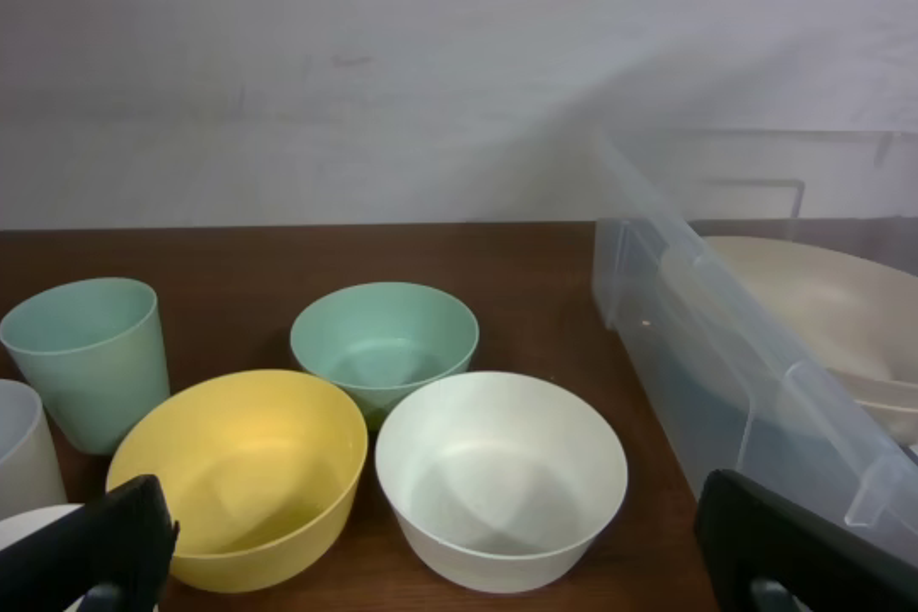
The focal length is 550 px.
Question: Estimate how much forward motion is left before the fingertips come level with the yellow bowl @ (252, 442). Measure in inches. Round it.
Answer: about 7 in

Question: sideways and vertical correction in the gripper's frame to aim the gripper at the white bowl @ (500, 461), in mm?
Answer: right 35 mm, down 147 mm

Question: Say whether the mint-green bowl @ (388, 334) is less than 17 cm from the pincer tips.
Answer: nope

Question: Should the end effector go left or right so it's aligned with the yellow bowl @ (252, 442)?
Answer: left

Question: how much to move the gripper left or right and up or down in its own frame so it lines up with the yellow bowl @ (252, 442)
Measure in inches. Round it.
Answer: left 4 in, down 6 in

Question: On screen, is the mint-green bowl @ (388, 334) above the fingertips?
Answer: yep

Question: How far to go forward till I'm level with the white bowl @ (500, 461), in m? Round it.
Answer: about 0.18 m

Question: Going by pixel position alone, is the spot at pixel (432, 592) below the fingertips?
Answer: yep

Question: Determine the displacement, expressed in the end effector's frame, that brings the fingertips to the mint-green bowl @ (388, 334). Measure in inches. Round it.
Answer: left 2 in, down 5 in, forward 12 in

